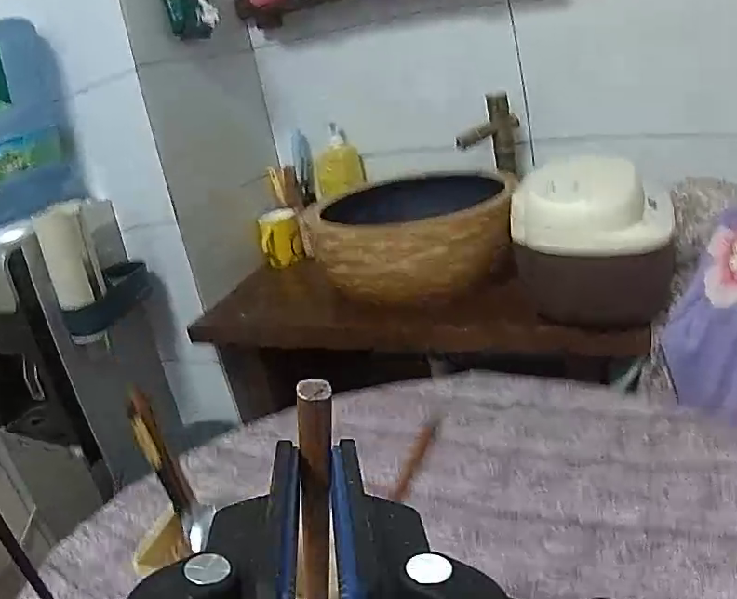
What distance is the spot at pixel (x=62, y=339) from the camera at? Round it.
That's 92 centimeters.

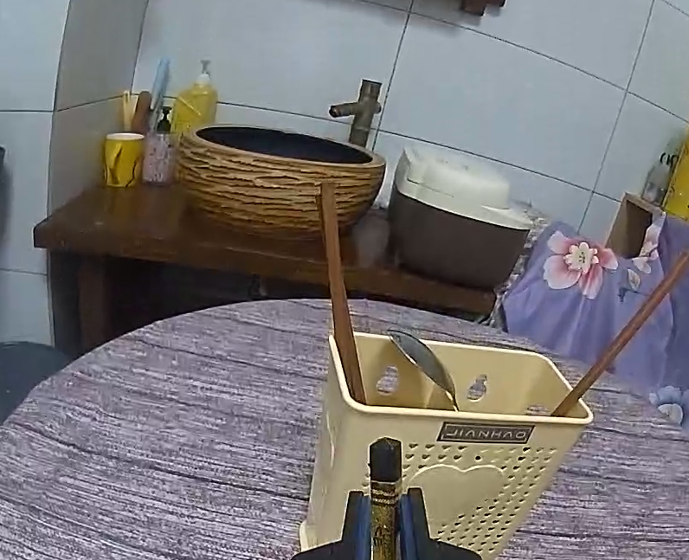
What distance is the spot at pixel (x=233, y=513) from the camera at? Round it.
That's 34 centimeters.

